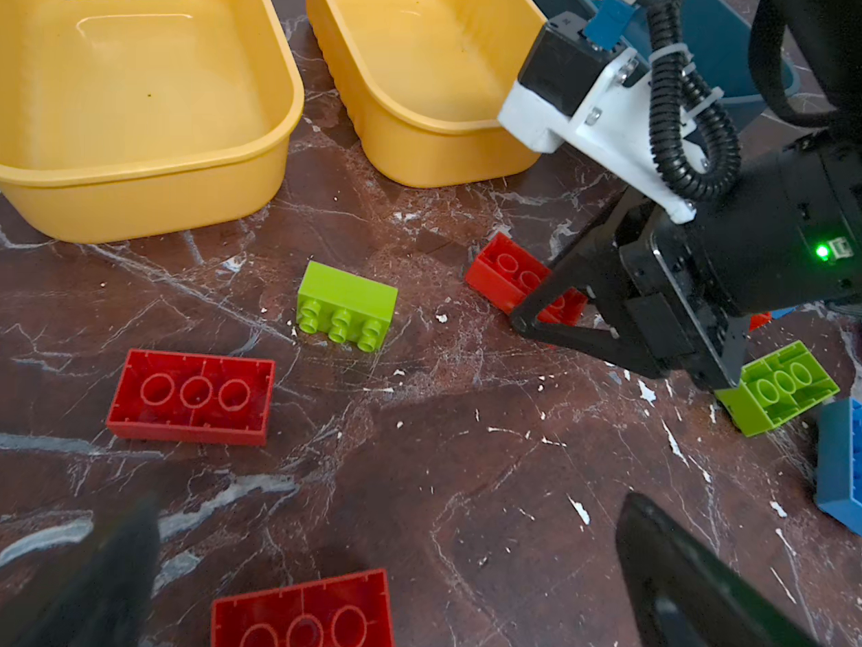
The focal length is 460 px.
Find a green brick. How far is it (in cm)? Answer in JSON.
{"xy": [345, 306], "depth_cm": 23.0}
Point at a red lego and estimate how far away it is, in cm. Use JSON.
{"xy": [189, 397], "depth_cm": 20.9}
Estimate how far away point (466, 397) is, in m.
0.250
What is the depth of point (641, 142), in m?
0.181
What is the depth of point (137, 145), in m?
0.289
